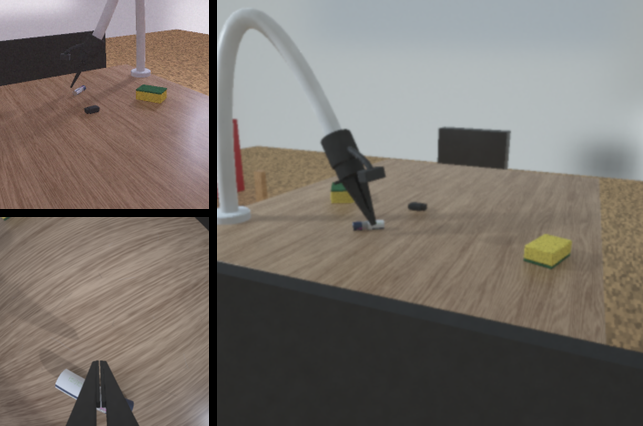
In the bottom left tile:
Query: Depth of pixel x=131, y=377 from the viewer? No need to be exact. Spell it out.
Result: twelve centimetres
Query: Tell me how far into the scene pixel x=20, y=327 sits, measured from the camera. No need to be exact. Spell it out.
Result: thirteen centimetres
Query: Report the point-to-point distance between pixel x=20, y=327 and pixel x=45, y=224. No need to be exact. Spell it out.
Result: seventeen centimetres
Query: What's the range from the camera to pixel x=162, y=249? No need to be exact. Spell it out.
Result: thirteen centimetres
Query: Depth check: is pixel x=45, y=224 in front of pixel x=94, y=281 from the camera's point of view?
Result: no
